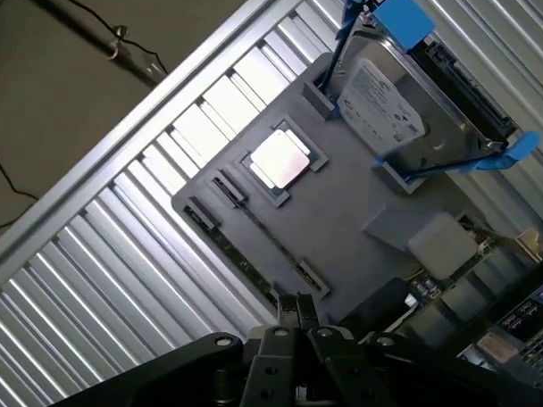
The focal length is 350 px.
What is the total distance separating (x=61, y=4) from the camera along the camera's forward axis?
16.24 inches

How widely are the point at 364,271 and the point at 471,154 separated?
0.526 feet

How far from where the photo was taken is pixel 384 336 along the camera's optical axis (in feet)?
0.353

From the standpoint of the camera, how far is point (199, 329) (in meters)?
0.340

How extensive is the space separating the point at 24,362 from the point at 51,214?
0.154 m

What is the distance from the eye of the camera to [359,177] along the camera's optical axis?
12.66 inches

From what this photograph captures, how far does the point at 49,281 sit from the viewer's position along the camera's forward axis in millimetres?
347

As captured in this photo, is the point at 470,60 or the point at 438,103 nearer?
the point at 438,103

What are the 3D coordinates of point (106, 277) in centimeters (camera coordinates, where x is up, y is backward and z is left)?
(-7.3, -34.4, 16.3)

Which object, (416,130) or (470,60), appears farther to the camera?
(470,60)

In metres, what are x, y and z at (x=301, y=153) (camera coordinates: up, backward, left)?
(0.044, -0.310, -0.026)

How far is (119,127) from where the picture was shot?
337mm

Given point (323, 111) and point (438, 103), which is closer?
point (438, 103)

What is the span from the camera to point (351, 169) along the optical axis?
0.322 m

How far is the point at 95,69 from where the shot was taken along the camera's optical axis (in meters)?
1.189

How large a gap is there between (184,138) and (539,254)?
29.1 centimetres

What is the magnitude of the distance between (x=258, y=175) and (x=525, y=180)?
247mm
